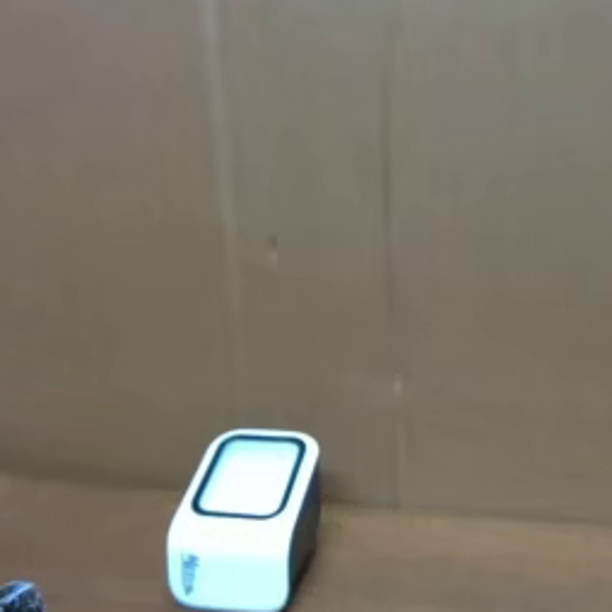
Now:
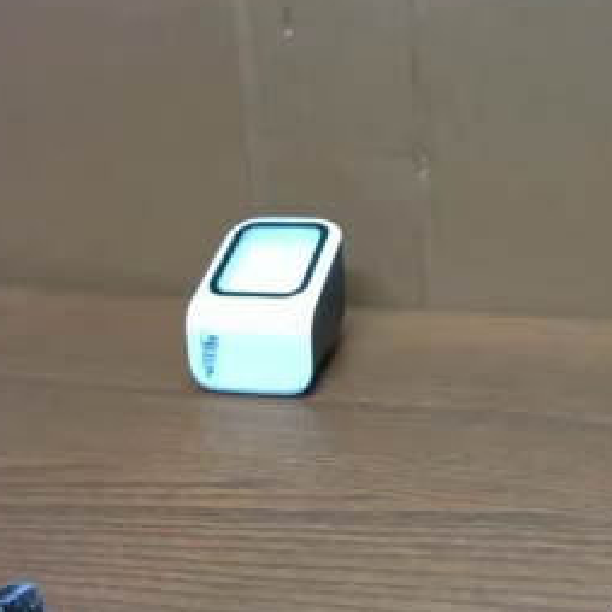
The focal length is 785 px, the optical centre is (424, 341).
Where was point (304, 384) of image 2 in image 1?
[281, 604]
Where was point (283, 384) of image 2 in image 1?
[260, 604]
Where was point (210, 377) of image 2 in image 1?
[189, 595]
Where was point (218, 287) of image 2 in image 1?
[199, 506]
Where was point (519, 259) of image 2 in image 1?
[487, 466]
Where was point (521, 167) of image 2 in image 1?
[489, 384]
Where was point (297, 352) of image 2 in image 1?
[274, 575]
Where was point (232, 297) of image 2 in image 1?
[213, 517]
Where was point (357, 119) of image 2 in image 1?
[337, 335]
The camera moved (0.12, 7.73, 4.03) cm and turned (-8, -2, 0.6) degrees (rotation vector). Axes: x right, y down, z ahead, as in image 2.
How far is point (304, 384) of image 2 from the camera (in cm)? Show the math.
Match in image 1: (281, 604)
Lens distortion: small
Corrected for the turn = (281, 604) rotated by (8, 2, -0.6) degrees = (316, 487)
Disparity in y = 487 − 384 = 103 px
Pixels from centre = 487 − 341 = 146 px
Depth = (focal length × move down − pixels from centre × move ahead) / disparity = (785 × 7.73 − 146 × 4.03) / 103 = (6068.05 − 588.38) / 103 = 5479.67 / 103 = 53.2 cm
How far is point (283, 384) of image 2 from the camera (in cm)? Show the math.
Match in image 1: (260, 604)
Lens distortion: small
Corrected for the turn = (260, 604) rotated by (8, 2, -0.6) degrees = (296, 487)
Disparity in y = 487 − 384 = 103 px
Pixels from centre = 487 − 341 = 146 px
Depth = (focal length × move down − pixels from centre × move ahead) / disparity = (785 × 7.73 − 146 × 4.03) / 103 = (6068.05 − 588.38) / 103 = 5479.67 / 103 = 53.2 cm
